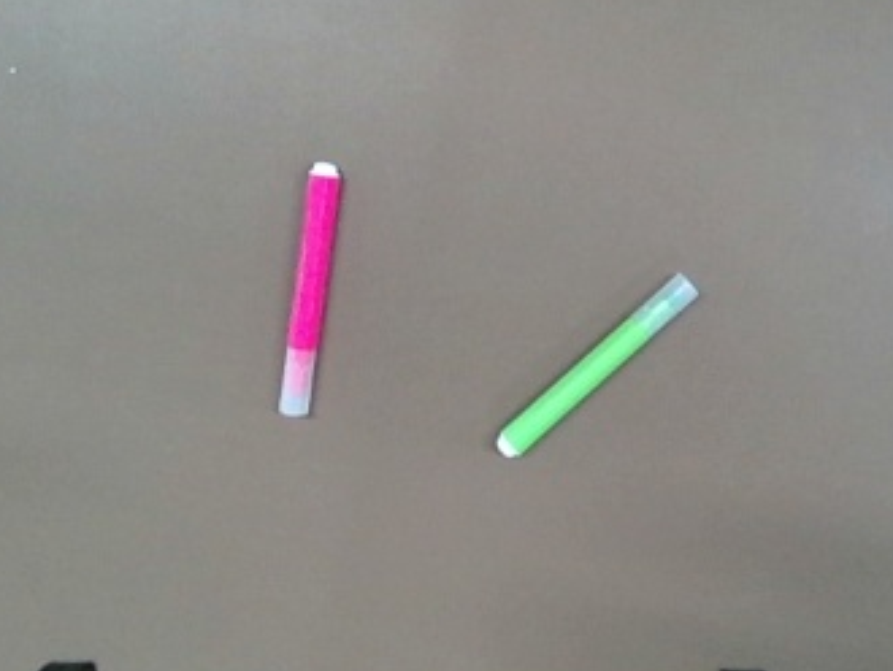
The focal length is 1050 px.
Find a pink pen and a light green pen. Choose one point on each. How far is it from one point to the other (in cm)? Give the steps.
Pink pen: at (323, 182), depth ≈ 53.9 cm
Light green pen: at (672, 298), depth ≈ 54.6 cm
Gap in the image plane ≈ 19.0 cm
Depth gap = 54.6 - 53.9 = 0.7 cm
Total distance = sqrt(gap in the image plane^2 + depth gap^2) = sqrt(19.0^2 + 0.7^2) = 19.0 cm
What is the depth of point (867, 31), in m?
0.536
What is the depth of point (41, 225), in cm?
55.2
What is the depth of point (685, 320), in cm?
55.4
